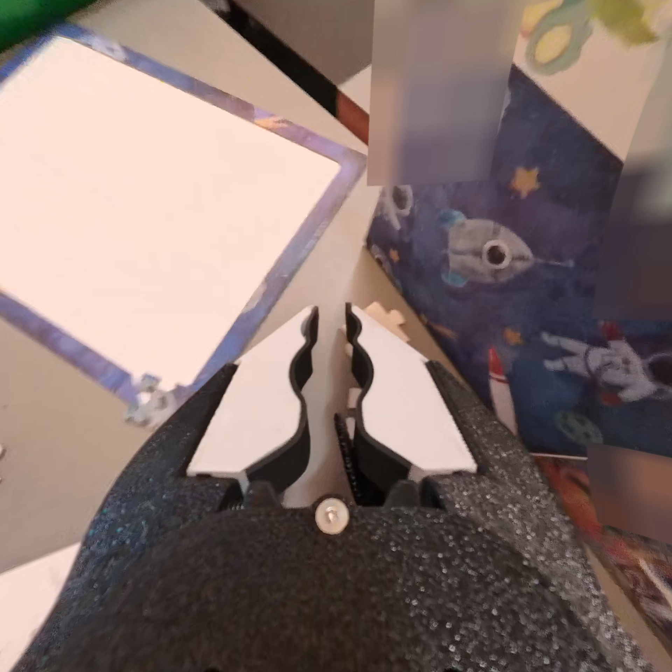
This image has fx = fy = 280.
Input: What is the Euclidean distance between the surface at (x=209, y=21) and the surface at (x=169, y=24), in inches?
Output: 1.3
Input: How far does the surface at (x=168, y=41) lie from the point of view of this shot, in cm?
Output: 23.0
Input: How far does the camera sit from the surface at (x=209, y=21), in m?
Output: 0.235
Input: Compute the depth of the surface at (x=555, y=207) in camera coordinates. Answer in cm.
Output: 8.1
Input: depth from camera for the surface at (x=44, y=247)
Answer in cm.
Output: 18.7
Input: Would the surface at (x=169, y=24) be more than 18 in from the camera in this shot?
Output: Nope
